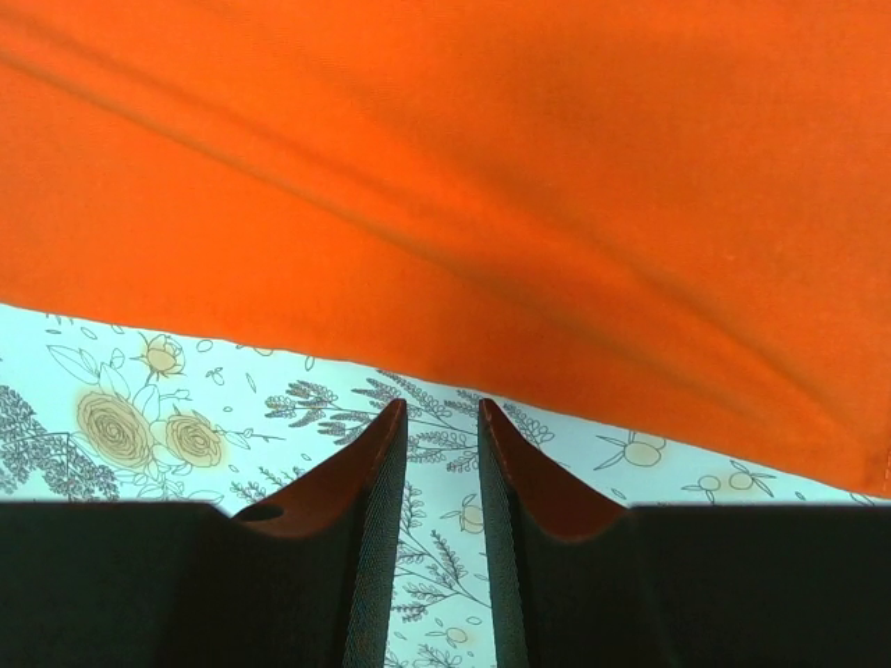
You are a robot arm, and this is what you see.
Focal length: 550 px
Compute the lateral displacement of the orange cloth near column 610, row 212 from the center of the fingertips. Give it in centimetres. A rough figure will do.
right: 4
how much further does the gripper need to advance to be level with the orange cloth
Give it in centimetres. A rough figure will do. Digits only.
4
